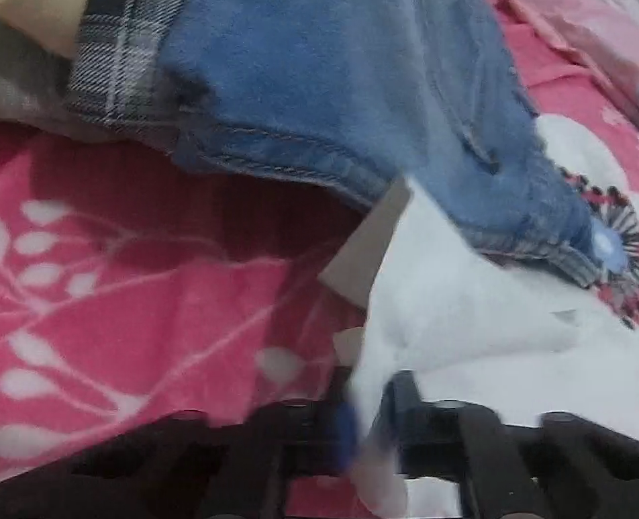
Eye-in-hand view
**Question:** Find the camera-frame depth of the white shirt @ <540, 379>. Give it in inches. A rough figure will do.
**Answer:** 8 inches

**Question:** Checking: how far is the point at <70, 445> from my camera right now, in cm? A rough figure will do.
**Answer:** 12 centimeters

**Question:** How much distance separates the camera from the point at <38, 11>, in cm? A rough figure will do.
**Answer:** 11 centimeters

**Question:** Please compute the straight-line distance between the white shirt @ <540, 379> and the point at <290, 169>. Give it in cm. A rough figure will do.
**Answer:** 15 centimeters

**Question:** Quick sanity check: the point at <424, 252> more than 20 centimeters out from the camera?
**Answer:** No

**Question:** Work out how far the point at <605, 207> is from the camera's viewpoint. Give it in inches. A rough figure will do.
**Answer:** 13 inches

